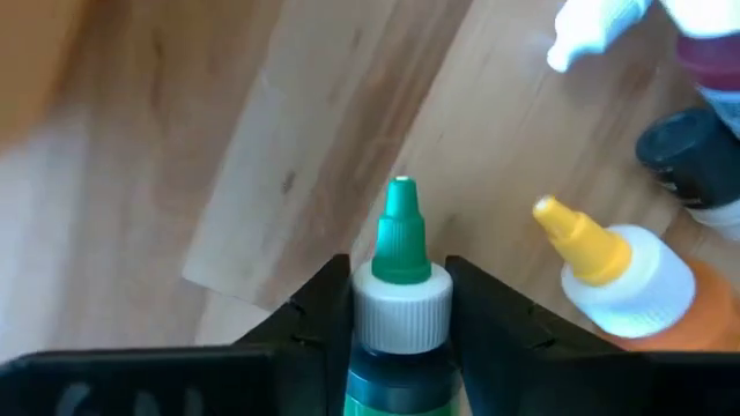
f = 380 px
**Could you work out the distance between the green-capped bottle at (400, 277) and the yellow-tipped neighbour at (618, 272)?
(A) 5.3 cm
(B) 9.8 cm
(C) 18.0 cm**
A

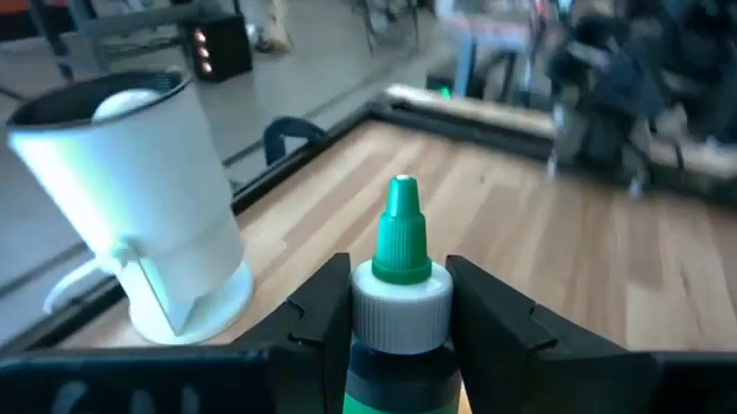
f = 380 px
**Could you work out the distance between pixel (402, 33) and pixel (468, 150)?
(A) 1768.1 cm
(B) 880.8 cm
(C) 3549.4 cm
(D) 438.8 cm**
D

